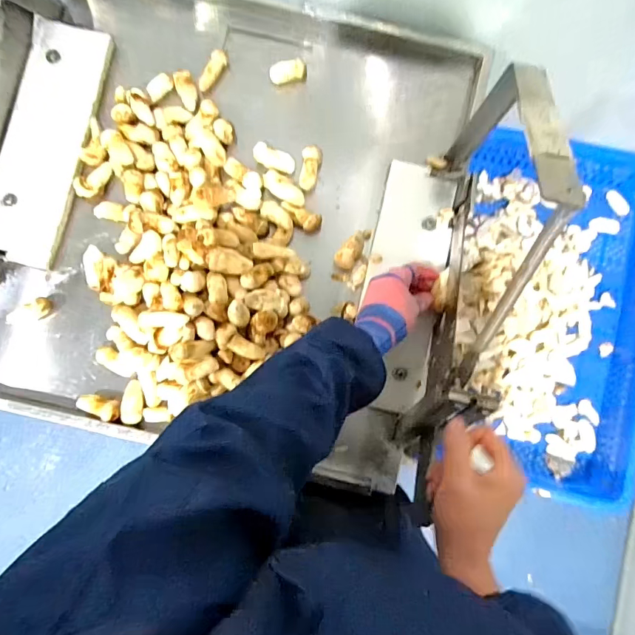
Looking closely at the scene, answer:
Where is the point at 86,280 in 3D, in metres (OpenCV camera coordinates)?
(-0.295, -0.047, 0.538)

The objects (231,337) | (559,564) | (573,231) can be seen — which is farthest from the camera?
(559,564)

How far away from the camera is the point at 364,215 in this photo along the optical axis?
22.53 inches

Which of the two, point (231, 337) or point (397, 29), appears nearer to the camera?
point (231, 337)

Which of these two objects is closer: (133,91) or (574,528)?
(133,91)

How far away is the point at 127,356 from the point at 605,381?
2.651 feet

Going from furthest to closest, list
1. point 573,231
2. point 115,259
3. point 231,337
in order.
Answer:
point 573,231 > point 115,259 > point 231,337

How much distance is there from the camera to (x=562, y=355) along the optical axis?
2.542ft

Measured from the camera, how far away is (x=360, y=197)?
22.65 inches

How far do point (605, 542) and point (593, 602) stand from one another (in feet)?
0.573

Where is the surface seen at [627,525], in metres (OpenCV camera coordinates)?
(0.932, 0.626, 1.282)

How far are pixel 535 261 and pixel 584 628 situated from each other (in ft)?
4.877

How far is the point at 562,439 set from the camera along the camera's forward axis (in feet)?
2.490

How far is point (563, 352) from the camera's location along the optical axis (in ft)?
2.558

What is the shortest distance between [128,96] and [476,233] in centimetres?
61.3

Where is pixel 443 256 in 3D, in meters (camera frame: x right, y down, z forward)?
(0.163, -0.079, 0.557)

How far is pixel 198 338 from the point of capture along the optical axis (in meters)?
0.512

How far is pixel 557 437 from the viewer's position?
0.760 metres

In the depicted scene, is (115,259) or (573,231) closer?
(115,259)

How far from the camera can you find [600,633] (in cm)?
125.1

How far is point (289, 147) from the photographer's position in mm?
570

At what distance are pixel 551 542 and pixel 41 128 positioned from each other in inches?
64.80

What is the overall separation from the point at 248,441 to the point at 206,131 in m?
0.416
